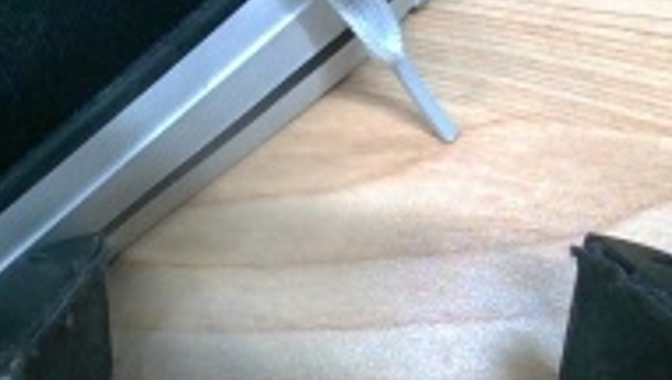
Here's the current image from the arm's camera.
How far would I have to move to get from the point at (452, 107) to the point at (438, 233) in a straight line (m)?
0.026
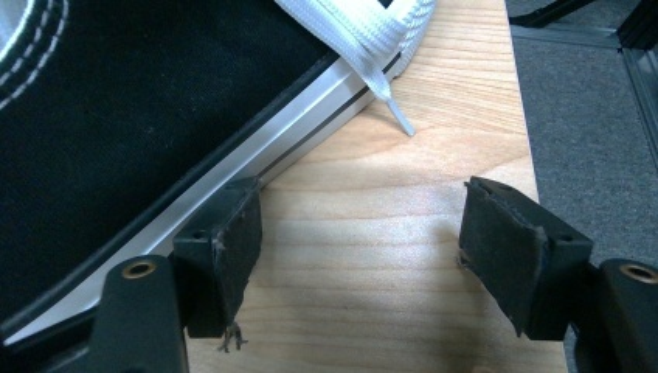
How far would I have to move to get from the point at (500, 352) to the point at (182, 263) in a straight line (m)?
0.086
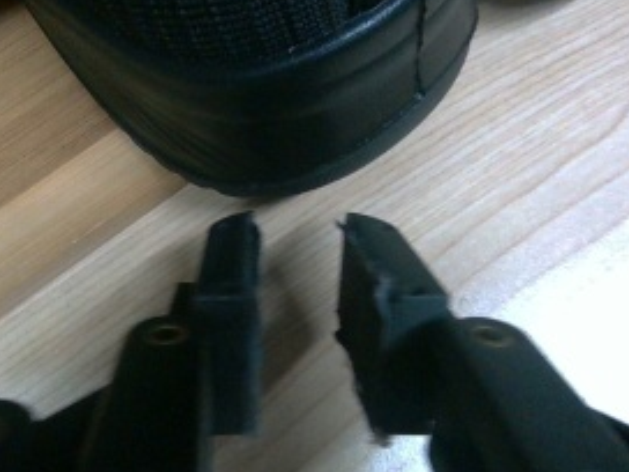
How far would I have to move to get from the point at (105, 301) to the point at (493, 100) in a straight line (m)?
0.114
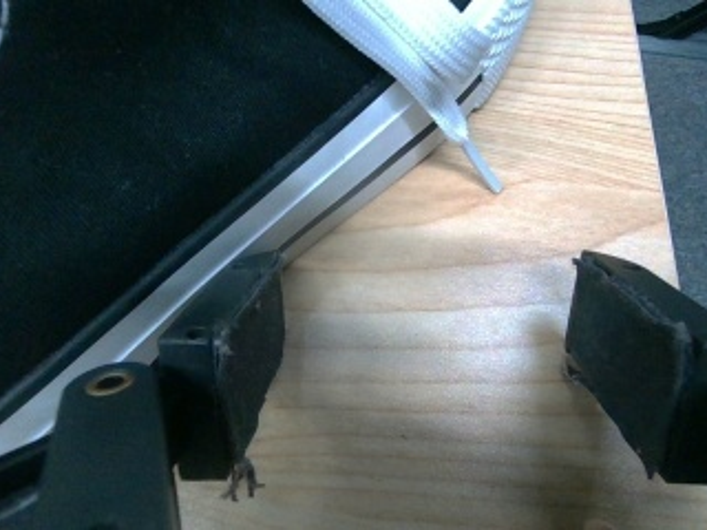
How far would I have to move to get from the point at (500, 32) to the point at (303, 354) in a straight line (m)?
0.093
